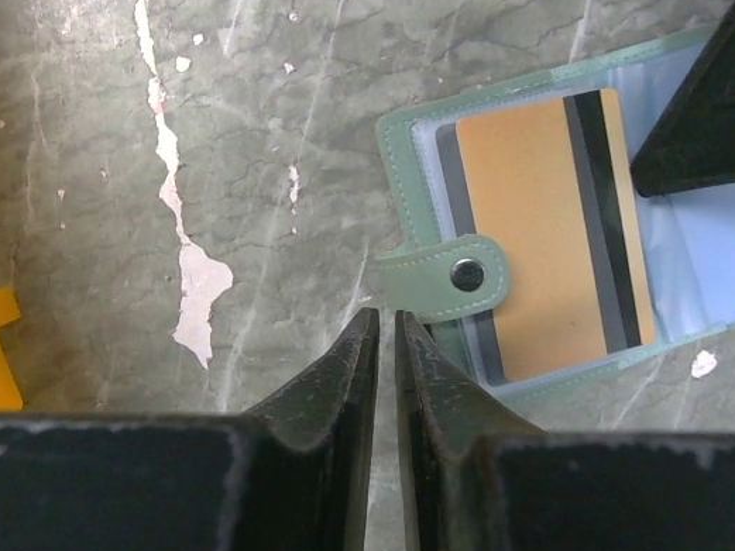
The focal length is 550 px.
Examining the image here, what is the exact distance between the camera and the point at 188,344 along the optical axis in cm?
17.5

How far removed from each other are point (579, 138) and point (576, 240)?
32 mm

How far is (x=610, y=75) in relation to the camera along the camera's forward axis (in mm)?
172

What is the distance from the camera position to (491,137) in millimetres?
169

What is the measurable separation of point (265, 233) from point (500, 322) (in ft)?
0.261

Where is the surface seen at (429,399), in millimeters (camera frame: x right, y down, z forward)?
(10, 19, 87)

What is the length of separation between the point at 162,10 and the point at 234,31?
0.021m

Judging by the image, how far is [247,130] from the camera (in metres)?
0.168

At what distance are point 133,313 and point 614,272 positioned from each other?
15.4 cm

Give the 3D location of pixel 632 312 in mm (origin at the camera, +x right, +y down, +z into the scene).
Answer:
(89, 12, 181)

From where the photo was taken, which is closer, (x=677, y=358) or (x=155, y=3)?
(x=155, y=3)

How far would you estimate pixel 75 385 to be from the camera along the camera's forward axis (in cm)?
17.3

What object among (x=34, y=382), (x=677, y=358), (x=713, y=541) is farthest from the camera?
(x=677, y=358)

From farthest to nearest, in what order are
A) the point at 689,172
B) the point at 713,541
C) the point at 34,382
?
the point at 34,382 → the point at 689,172 → the point at 713,541

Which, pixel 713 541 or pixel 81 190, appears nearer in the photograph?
pixel 713 541

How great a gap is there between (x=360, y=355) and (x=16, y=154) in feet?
0.409

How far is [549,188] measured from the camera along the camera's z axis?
17.2 centimetres

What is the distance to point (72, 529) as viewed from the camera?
0.031 meters

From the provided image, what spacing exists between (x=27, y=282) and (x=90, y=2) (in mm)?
84

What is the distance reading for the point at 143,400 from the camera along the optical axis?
17.6cm

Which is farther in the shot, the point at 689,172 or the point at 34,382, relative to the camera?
the point at 34,382

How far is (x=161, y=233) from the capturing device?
16.9 centimetres

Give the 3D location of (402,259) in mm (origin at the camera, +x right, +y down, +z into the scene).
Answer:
(10, -5, 158)
